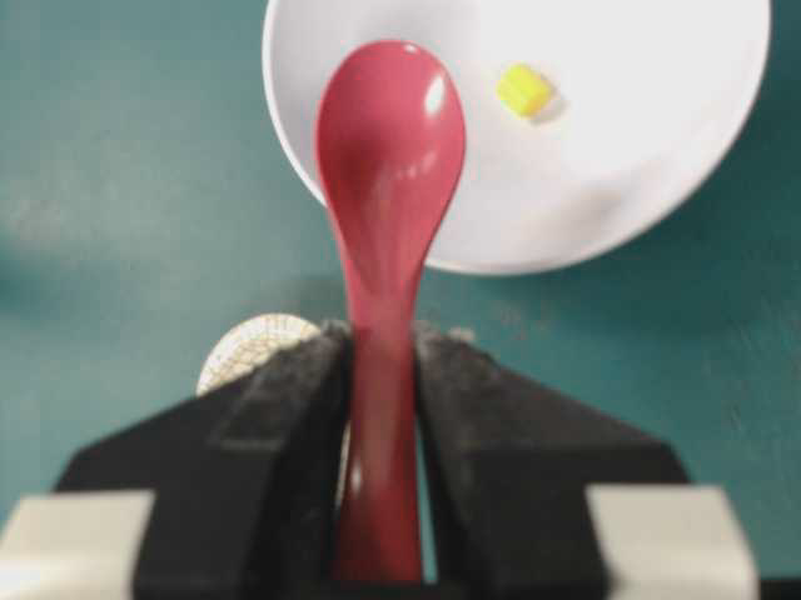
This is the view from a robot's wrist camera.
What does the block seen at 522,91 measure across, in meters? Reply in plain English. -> The block seen at 522,91 is approximately 0.018 meters in width.
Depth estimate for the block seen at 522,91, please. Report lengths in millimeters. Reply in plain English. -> Along the camera's viewing axis, the block seen at 522,91 is 277 millimeters out.
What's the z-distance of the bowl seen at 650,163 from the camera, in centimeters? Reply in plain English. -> Looking through the camera, the bowl seen at 650,163 is about 25.8 centimeters away.
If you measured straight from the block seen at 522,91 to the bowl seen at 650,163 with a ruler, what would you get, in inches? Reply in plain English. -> As the crow flies, the block seen at 522,91 to the bowl seen at 650,163 is 2.0 inches.
